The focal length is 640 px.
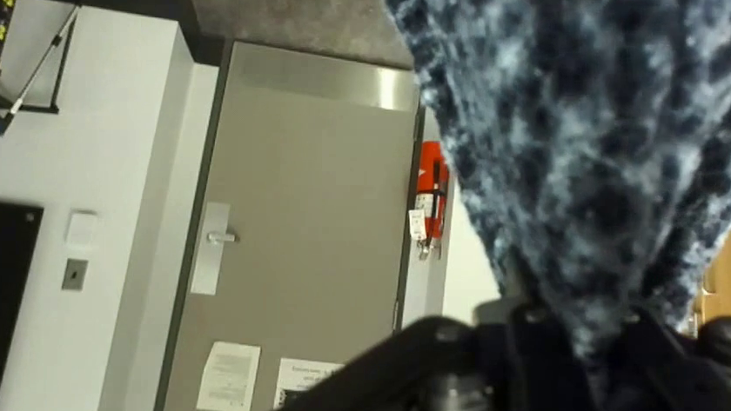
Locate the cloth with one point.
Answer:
(612,92)

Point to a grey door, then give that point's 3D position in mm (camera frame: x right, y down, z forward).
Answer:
(316,179), at (-198, -107, 2654)

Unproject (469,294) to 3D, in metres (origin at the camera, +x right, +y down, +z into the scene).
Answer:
(0.378, 0.325, 2.289)

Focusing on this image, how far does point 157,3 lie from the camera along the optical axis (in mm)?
2554

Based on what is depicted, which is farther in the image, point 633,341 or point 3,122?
point 3,122

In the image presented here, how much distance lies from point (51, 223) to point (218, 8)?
1.070 meters

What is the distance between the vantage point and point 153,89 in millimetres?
2440

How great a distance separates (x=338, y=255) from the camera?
2.578m

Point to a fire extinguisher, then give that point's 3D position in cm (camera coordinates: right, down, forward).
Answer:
(431,189), at (26.4, -6.3, 252.9)

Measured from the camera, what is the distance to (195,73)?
2.746 m

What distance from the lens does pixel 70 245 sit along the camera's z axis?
227.3cm

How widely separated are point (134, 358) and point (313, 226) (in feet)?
2.683

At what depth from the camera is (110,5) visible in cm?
251.7

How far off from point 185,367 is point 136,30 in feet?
4.201

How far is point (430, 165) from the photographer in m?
2.560

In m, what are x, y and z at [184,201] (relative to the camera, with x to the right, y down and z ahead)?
(-0.706, -0.017, 2.591)

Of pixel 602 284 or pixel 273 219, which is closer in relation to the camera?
pixel 602 284

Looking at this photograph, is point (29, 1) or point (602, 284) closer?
point (602, 284)

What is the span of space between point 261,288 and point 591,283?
2.479 m

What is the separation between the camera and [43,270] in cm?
224.8
